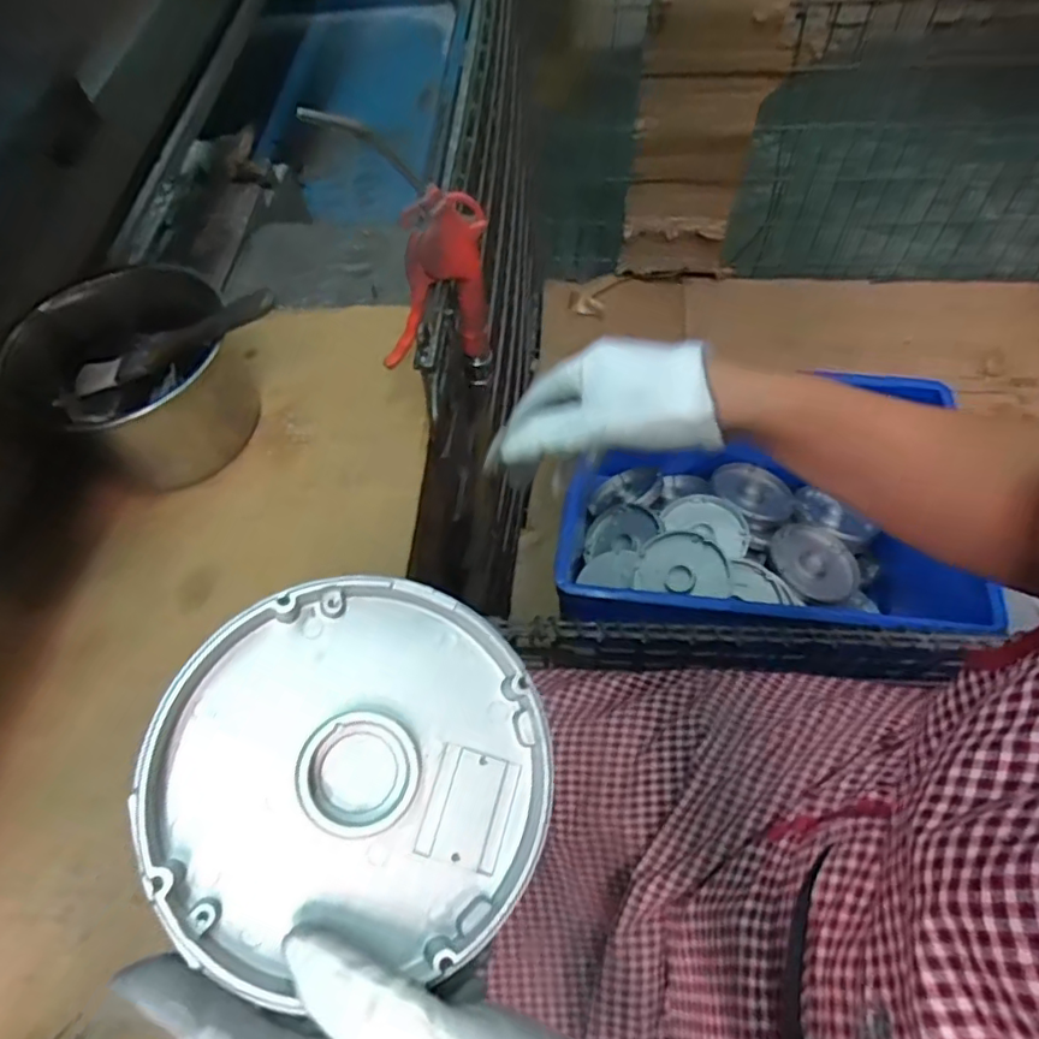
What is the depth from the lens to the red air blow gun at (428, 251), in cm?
49.0
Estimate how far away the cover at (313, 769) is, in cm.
24.8
